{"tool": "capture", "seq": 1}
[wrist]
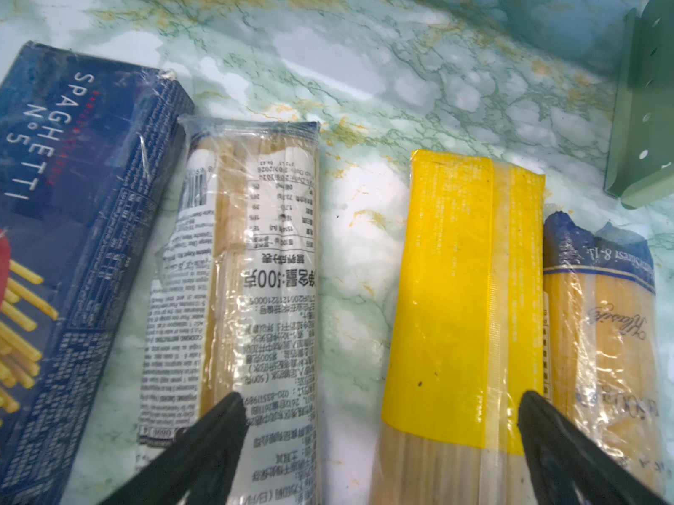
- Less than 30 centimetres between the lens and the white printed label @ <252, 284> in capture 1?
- Yes.
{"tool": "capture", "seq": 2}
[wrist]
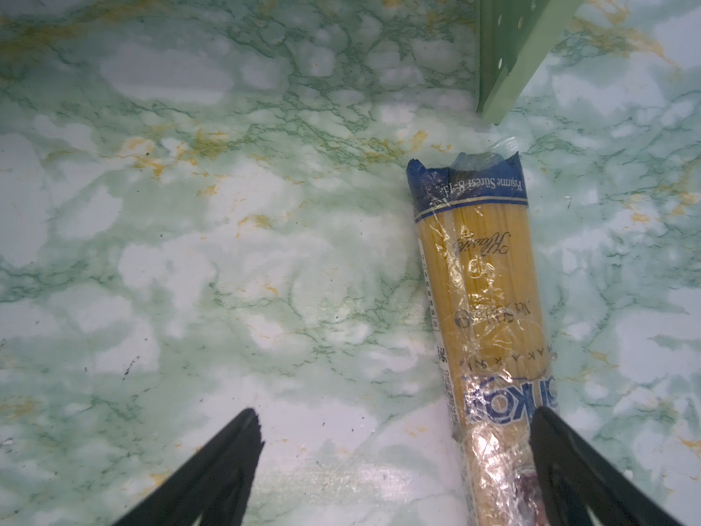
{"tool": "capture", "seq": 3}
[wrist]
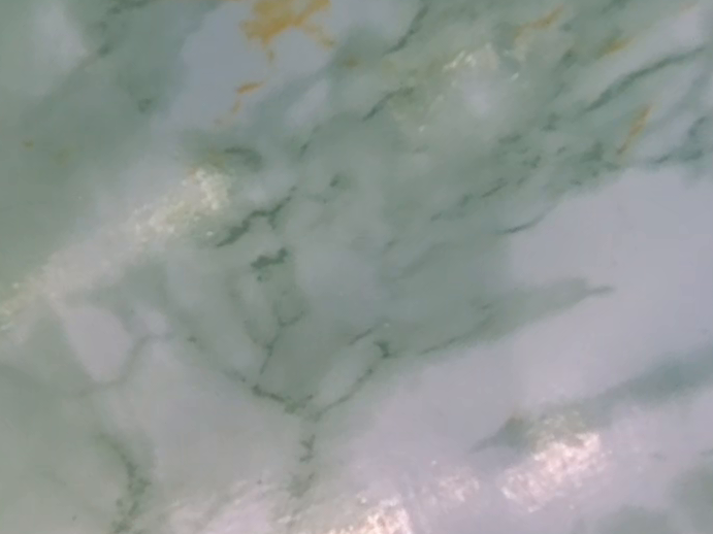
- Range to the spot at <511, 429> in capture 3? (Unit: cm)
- Somewhere near 12.5 centimetres.
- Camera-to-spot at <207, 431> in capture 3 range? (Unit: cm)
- Somewhere near 12.3 centimetres.
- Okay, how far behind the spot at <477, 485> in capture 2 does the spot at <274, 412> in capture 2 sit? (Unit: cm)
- Around 3.8 centimetres deeper.
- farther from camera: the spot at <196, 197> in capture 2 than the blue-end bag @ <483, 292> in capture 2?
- Yes.
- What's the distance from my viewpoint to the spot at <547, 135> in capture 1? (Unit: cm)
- Maybe 18.2 centimetres.
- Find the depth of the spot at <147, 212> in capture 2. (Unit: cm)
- 20.7 centimetres or so.
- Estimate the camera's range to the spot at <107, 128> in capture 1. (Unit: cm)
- Estimated at 15.9 centimetres.
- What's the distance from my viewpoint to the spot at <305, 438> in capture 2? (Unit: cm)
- The depth is 18.5 centimetres.
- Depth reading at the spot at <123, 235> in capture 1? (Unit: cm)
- Looks like 15.9 centimetres.
